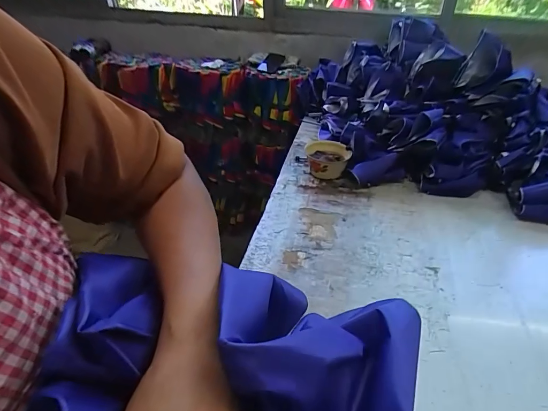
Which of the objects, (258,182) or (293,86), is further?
(258,182)

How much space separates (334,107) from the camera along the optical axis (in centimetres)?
120.9

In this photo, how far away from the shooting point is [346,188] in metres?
0.92

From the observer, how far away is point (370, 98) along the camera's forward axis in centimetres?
105.1

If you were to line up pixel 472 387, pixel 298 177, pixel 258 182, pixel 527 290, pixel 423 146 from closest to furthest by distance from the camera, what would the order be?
pixel 472 387
pixel 527 290
pixel 423 146
pixel 298 177
pixel 258 182

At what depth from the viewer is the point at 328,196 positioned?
2.937 feet

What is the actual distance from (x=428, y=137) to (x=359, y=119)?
0.30m

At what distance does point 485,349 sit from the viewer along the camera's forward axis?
0.49m

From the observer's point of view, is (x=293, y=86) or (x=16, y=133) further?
(x=293, y=86)

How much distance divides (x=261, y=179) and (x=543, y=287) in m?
1.33

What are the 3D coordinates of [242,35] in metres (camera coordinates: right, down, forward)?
(-0.117, -0.736, 1.536)

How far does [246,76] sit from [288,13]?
35.3 cm

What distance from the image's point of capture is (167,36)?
1.64 meters

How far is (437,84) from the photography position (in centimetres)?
92.1

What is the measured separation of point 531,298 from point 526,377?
18.0cm

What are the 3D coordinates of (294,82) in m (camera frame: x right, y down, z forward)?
(0.099, -0.504, 1.411)

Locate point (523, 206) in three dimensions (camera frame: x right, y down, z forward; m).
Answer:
(0.635, 0.002, 0.754)

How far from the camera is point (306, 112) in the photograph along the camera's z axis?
1345 mm

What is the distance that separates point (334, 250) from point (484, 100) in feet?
2.05

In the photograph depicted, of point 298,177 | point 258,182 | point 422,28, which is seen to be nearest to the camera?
point 298,177

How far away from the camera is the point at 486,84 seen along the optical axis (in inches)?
34.66

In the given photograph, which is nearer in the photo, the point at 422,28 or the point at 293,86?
the point at 422,28

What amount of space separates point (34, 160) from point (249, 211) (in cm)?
181.9
